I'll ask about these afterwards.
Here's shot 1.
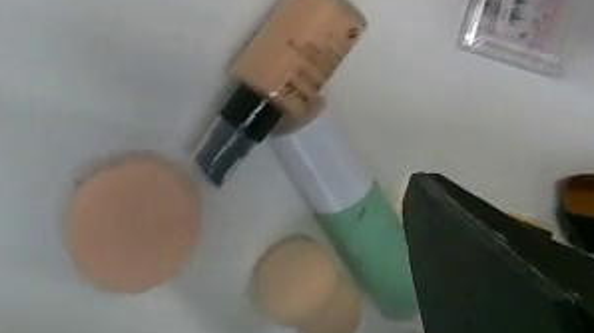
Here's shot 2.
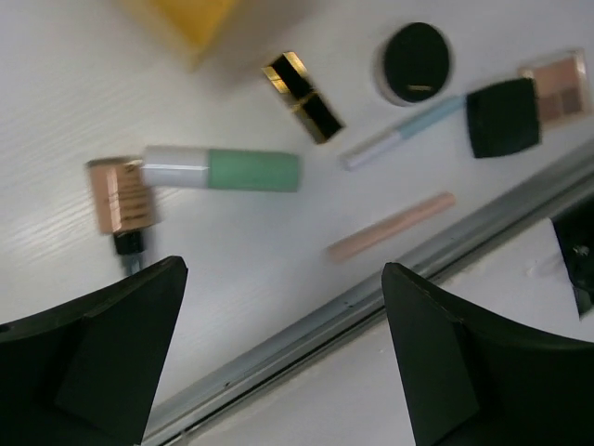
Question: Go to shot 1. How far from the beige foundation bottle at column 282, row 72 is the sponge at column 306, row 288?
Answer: I'd say 10.7 centimetres.

